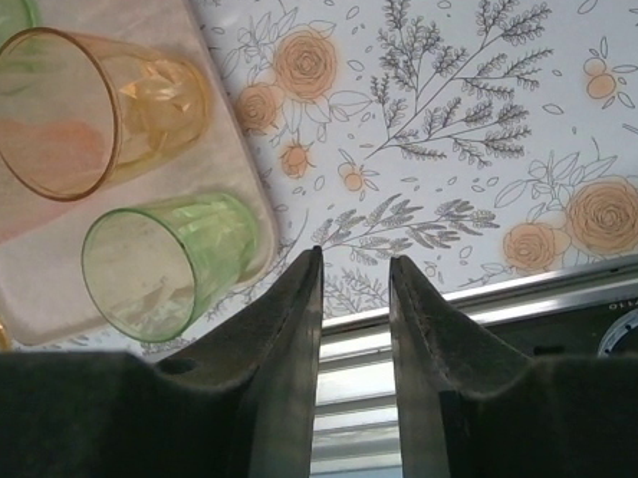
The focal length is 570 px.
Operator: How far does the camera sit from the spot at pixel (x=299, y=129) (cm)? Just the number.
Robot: 32.8
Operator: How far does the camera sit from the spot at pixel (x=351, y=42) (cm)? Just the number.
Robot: 30.0
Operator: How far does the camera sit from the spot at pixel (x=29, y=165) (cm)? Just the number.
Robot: 30.0
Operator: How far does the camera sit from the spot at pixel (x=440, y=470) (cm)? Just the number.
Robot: 6.2
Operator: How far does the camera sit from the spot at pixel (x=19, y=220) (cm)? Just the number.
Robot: 32.8
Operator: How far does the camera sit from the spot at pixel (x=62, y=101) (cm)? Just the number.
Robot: 31.8
